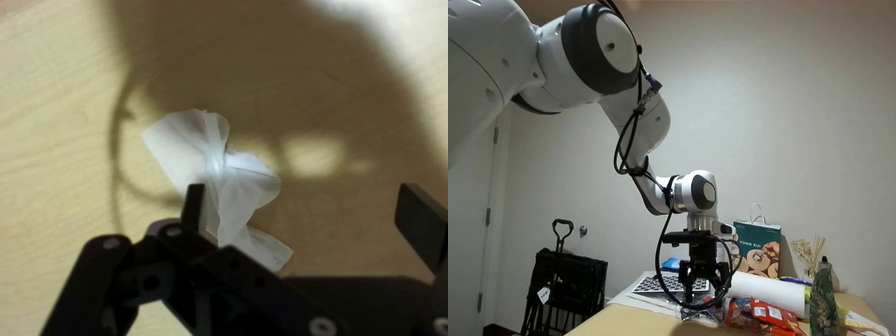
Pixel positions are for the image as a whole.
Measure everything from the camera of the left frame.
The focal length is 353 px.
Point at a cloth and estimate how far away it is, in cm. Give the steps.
Location: (243, 191)
Endpoints: (181, 111), (279, 269)
Size in the image = √((279 − 181)² + (269 − 111)²) = 186 px
Actual size ≈ 16.1 cm
Depth = focal length × actual size ÷ size in the image = 353 × 16.1 ÷ 186 = 30.6 cm
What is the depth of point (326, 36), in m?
0.27
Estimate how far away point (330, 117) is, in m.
0.28
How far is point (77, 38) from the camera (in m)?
0.30
